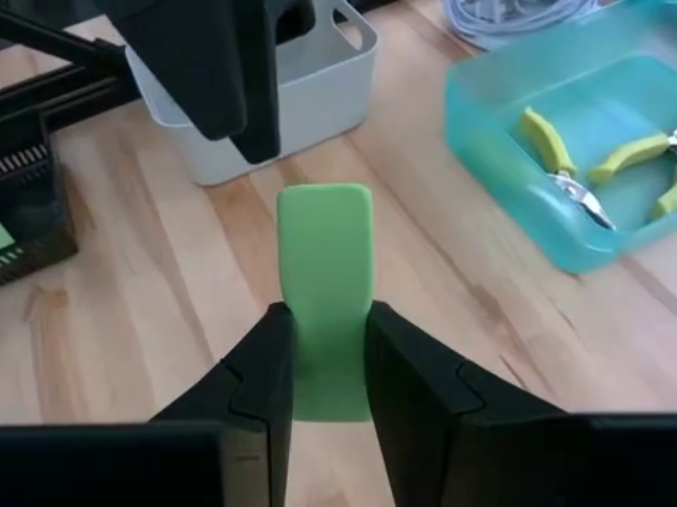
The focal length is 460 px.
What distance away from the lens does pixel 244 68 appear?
0.499 ft

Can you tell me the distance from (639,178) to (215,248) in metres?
0.35

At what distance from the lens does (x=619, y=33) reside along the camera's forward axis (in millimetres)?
445

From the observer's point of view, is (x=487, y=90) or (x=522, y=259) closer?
(x=522, y=259)

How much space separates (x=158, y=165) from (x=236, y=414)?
1.337 ft

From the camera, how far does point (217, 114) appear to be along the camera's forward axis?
113mm

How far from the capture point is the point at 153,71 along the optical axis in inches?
4.32

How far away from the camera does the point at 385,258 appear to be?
0.36m

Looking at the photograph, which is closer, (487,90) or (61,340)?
(61,340)

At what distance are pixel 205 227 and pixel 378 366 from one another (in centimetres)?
31.0

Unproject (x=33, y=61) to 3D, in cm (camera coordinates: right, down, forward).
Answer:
(-36.6, -23.1, 51.3)

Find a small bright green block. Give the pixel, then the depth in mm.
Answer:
(325,282), 102 mm

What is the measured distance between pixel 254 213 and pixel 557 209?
22.7 cm

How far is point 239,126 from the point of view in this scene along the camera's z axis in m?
0.12

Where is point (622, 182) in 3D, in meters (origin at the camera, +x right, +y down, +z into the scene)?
(0.227, -0.057, 0.393)

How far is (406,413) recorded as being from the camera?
0.08m

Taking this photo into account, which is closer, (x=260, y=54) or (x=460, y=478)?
(x=460, y=478)

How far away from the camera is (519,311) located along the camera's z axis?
0.34m
